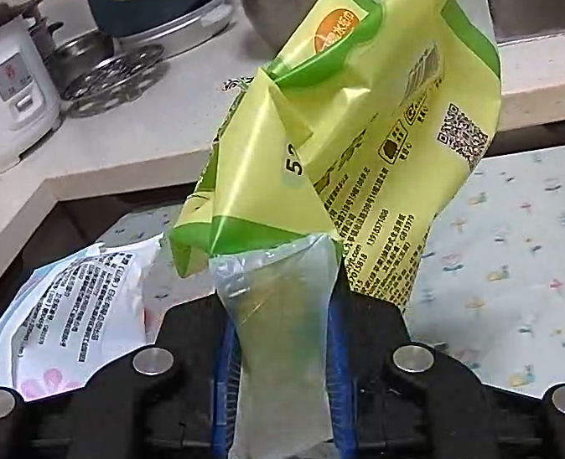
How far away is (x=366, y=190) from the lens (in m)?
0.15

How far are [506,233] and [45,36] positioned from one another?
93.5 centimetres

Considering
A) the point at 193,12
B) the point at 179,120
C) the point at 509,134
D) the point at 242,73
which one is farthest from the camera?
the point at 193,12

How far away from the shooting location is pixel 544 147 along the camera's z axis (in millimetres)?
474

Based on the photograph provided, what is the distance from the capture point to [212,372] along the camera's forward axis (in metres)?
0.08

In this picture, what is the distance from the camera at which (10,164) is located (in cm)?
71.6

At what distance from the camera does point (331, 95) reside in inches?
5.05

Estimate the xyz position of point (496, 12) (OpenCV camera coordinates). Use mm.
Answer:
(392, -380, 825)

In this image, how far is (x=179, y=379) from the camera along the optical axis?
81 mm

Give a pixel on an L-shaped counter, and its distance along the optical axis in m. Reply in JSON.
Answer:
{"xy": [130, 141], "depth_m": 0.646}

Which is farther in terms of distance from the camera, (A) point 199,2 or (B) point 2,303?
(A) point 199,2

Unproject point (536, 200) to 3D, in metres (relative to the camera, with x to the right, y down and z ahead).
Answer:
(0.225, -0.018, 0.423)

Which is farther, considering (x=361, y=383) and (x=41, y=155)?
(x=41, y=155)

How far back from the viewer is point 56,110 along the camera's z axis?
0.77 m

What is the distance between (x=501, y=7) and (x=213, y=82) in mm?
542

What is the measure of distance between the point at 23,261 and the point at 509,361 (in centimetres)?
55.2

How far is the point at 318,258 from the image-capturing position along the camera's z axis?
11.4 cm
